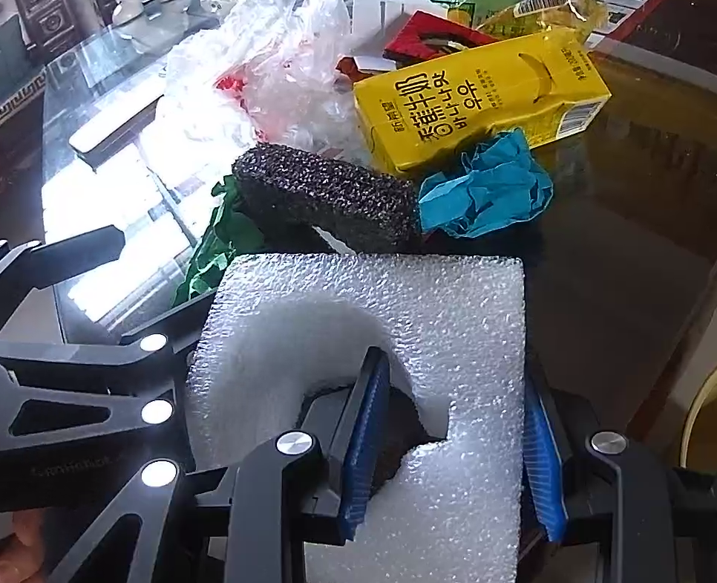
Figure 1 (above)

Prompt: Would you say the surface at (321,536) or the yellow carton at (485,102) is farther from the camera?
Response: The yellow carton at (485,102).

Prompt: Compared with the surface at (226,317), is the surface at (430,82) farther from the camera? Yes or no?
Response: Yes.

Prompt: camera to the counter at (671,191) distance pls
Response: 7.2 inches.

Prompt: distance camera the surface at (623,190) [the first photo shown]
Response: 7.6 inches.

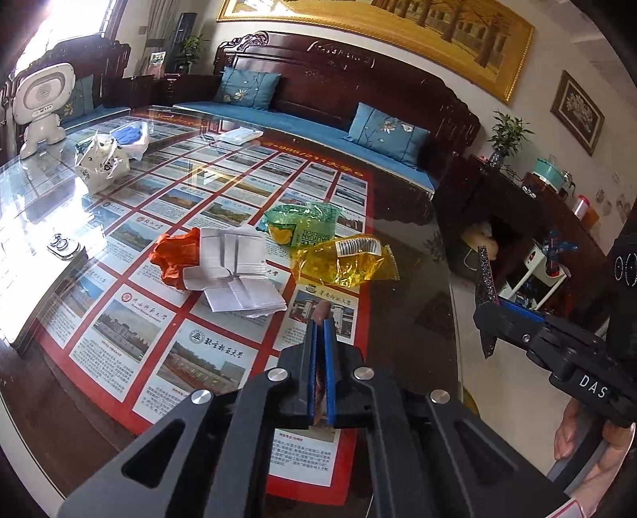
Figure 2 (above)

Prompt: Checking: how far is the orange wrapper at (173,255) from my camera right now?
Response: 7.3 inches.

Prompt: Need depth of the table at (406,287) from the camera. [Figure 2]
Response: 12.8 inches.

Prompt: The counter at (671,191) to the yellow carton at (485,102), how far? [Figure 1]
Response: 4.1 inches.

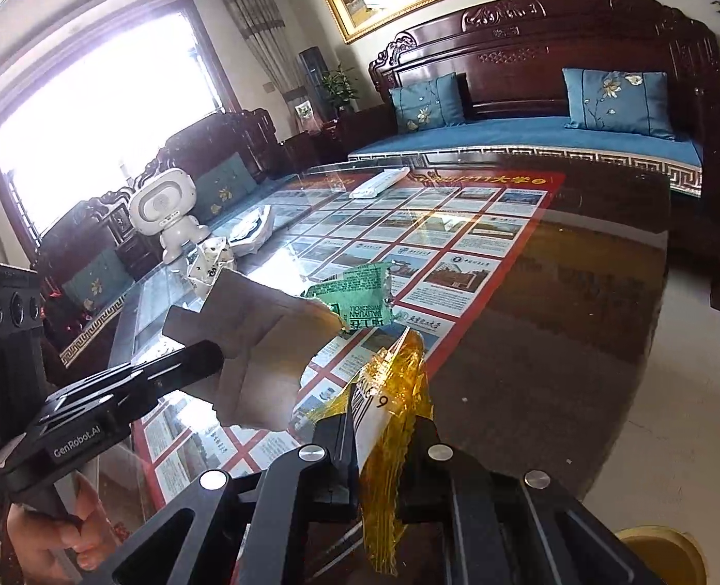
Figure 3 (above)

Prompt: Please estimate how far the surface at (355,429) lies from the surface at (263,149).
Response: 95.8 inches.

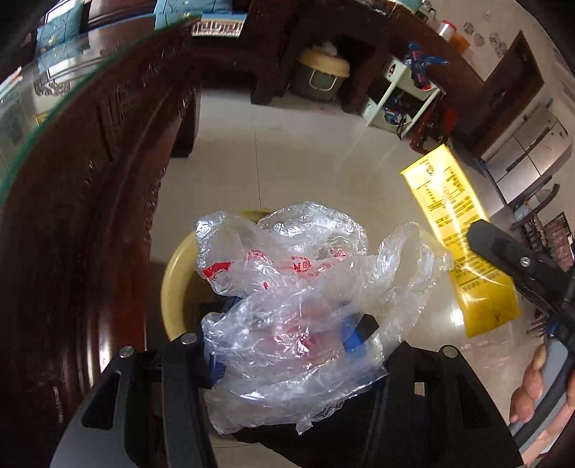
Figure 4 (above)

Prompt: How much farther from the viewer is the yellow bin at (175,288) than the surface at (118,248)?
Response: 3.5 inches.

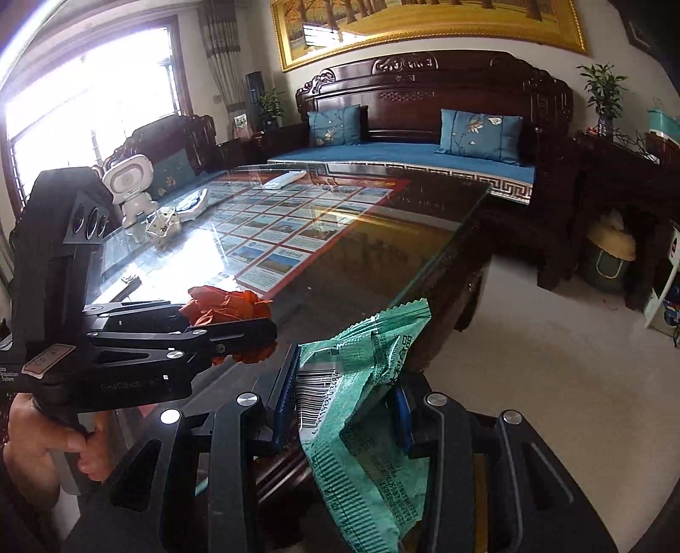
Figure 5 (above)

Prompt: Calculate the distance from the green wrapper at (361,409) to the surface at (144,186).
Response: 49.9 inches.

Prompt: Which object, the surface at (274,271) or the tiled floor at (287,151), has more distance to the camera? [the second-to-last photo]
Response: The tiled floor at (287,151).

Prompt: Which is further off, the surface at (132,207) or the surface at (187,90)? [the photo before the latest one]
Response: The surface at (187,90).

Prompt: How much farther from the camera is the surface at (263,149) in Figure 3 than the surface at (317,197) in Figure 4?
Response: 51.9 inches.

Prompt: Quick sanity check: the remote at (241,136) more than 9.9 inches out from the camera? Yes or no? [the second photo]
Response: Yes.

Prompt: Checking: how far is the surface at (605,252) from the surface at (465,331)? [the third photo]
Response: 7.5 inches.

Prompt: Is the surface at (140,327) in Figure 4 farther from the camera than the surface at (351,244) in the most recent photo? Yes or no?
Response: No.

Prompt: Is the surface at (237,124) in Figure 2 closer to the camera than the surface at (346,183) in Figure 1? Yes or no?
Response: No.

